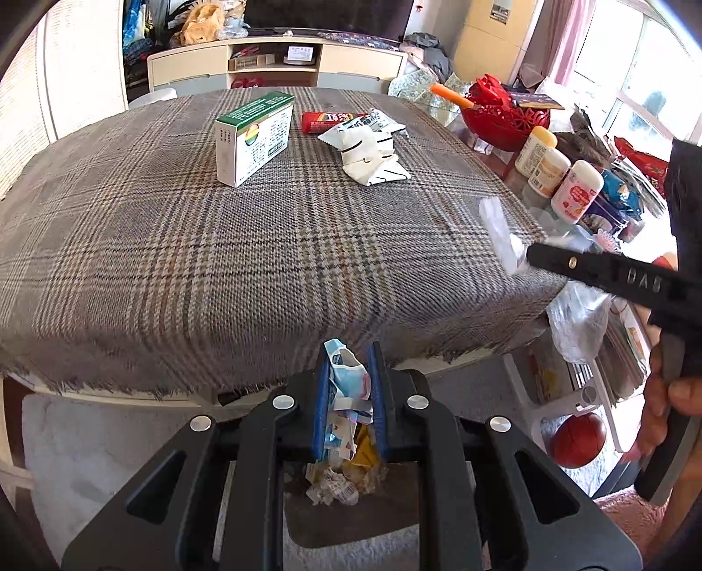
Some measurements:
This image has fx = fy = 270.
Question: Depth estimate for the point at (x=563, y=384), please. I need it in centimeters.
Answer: 47.2 cm

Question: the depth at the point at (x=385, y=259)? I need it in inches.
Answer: 7.8 in

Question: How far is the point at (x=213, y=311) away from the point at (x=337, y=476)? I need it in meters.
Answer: 0.327 m

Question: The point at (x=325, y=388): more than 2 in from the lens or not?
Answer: Yes

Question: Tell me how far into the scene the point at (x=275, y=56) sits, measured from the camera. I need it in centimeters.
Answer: 114.0 cm

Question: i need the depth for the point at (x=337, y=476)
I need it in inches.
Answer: 12.8 in

